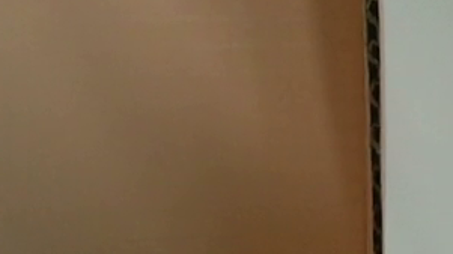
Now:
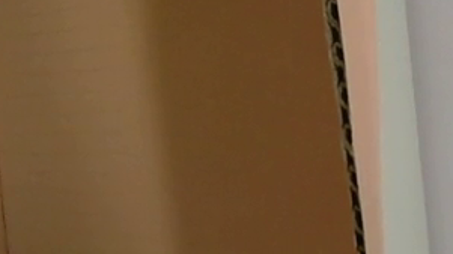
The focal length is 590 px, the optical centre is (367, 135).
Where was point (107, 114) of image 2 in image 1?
[167, 119]
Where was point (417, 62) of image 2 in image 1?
out of view
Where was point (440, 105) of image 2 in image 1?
out of view
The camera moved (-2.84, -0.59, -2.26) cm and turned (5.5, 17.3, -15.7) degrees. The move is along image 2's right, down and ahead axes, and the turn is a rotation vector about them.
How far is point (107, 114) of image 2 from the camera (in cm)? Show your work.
Same point in image 1: (167, 119)
Lens distortion: small
Without the rotation = (167, 119) rotated by (-5.5, -17.3, 15.7) degrees = (-52, 88)
Parallax in x = -52 - 107 = -159 px
Pixels from centre = -52 - 367 = -419 px
Depth = (focal length · move right - pixels from centre · move ahead) / parallax = (590 · (-2.84) - (-419) · (-2.26)) / (-159) = (-1675.6 - 946.94) / (-159) = -2622.54 / (-159) = 16.5 cm
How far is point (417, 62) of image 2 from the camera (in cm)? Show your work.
Same point in image 1: out of view, so can't triangulate
Depth by eye ≈ 53.4 cm
